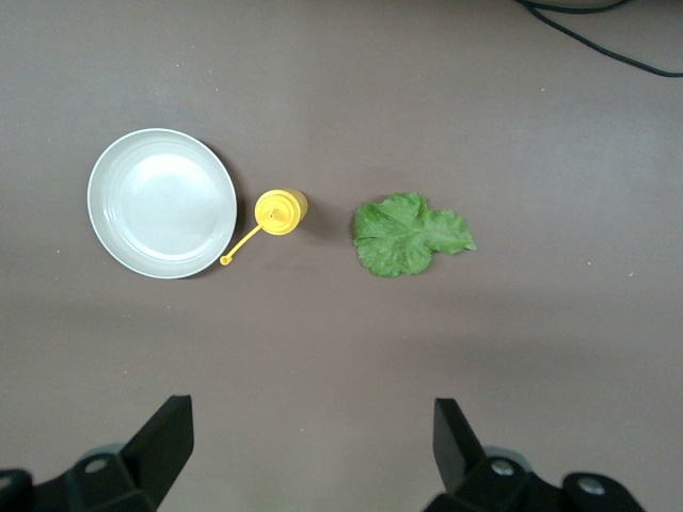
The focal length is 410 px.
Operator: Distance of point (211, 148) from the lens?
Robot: 21.9 in
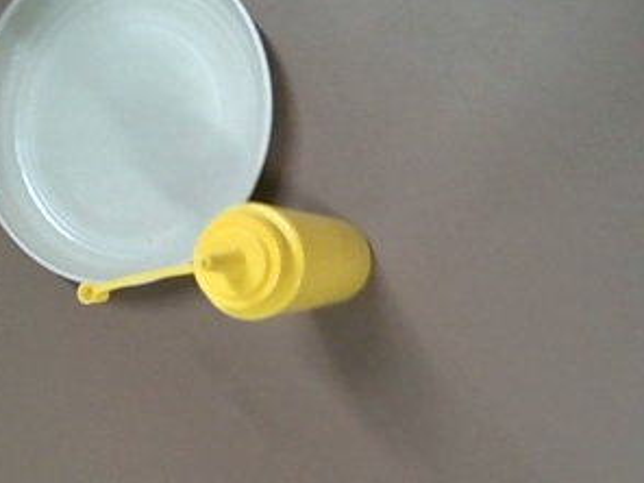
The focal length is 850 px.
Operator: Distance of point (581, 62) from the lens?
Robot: 17.4 in
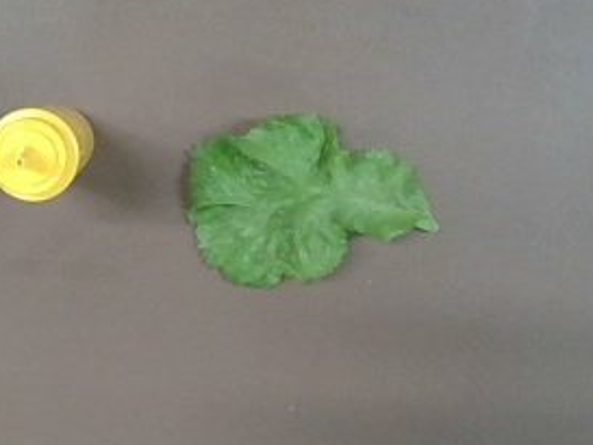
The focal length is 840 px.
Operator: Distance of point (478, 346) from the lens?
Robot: 24.3 in
